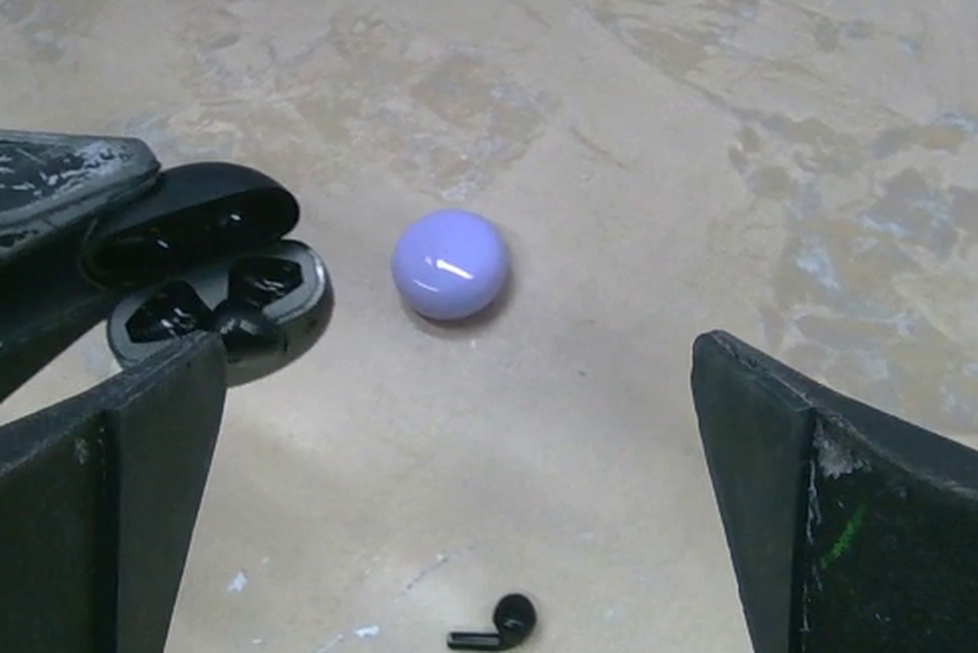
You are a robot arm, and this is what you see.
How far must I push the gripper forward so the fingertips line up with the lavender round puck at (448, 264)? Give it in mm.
124 millimetres
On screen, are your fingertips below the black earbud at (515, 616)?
no
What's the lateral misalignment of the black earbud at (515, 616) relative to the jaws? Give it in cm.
1.9 centimetres right
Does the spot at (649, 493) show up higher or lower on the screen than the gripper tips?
lower
